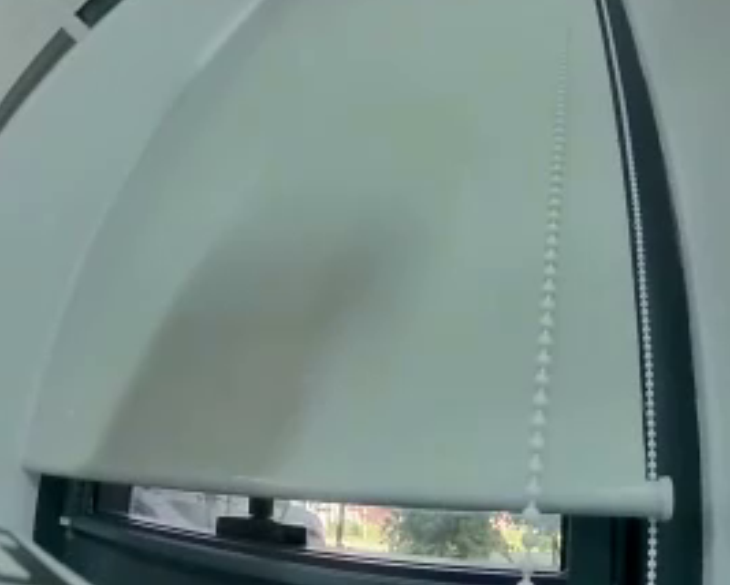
(1) Estimate, in the real 3D scene, the distance from the spot at (616, 498) to the off-white roller blind near (356, 233). I need it in centimetres. Digits only.
Solution: 27.1
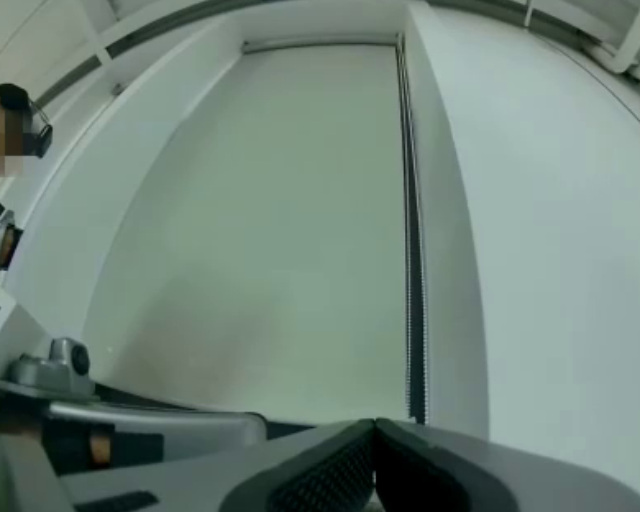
(2) Estimate, in the real 3D scene, the distance from the spot at (350, 133) to the spot at (512, 256). I need it in centimetres. Digits only.
Solution: 55.6
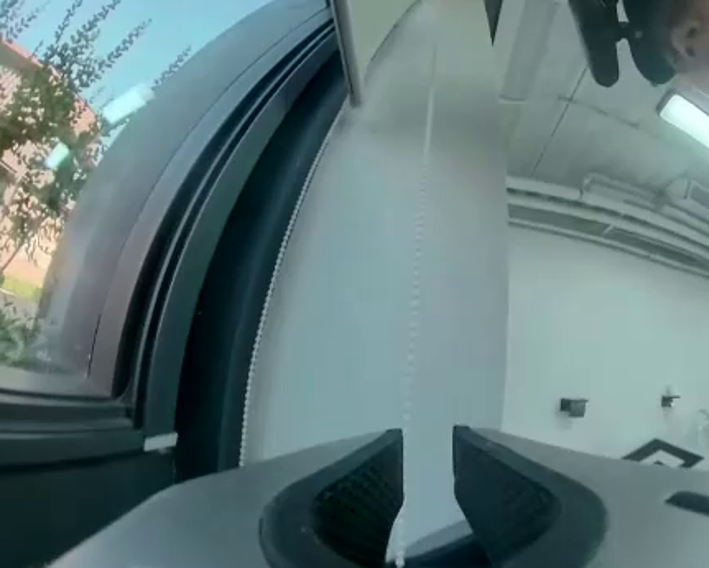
(3) Estimate, in the real 3D scene, the distance from the spot at (342, 287) to the spot at (435, 466). I need it in centimetres. Digits only.
Solution: 17.7
